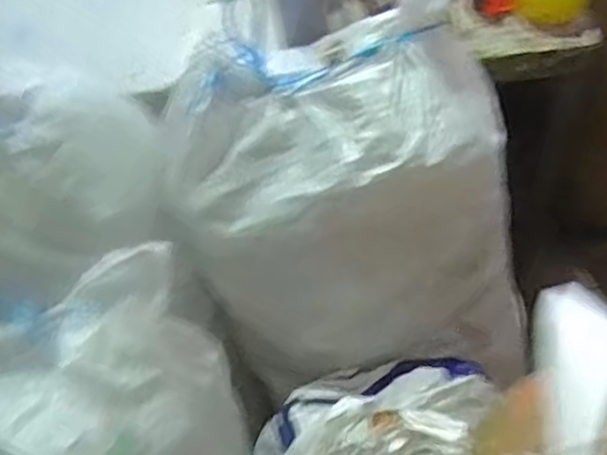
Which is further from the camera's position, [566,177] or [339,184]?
[566,177]

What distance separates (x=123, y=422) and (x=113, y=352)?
2.74 inches

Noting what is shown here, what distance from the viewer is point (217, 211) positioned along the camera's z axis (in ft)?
2.547

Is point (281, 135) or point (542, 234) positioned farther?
point (542, 234)

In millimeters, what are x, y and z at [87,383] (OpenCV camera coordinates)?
(-209, 153, 686)

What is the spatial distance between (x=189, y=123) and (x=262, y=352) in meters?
0.352

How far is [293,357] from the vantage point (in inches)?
37.25

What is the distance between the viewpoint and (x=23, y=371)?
724 mm

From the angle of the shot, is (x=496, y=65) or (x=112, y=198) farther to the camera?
(x=496, y=65)

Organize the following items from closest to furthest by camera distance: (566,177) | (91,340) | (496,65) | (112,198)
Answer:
(91,340) < (112,198) < (496,65) < (566,177)

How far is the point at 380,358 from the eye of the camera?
3.022 feet

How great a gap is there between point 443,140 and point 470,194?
0.315ft

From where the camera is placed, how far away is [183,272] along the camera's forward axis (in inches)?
35.54

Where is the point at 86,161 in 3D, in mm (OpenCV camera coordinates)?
(-236, -72, 773)

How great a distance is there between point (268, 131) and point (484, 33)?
1.139ft

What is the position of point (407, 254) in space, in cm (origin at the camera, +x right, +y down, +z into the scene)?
(12.9, 3.3, 82.1)

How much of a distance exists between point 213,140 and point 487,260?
0.385 meters

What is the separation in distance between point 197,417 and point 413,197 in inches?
13.33

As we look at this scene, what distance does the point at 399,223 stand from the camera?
0.785m

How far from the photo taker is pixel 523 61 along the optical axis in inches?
34.00

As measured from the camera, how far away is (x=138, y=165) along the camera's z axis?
2.584 ft

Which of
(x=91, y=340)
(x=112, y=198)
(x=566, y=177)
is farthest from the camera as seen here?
(x=566, y=177)

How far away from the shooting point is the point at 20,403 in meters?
0.712
